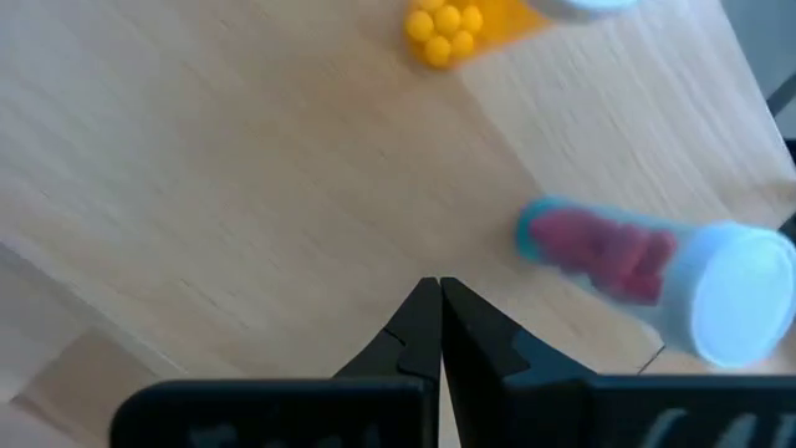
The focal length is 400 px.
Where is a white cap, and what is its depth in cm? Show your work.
Location: (728, 304)
Edges: (715, 364), (744, 226)
Span in pixels = √((744 − 715)² + (364 − 226)²) = 141 px
Physical span ≈ 2.6 cm
Distance = focal length × physical span ÷ span in pixels = 400 × 2.6 ÷ 141 = 7.4 cm
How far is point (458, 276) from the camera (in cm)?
12.7
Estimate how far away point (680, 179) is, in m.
0.142
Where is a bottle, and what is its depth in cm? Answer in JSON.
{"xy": [700, 279], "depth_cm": 7.1}
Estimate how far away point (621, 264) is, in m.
0.088
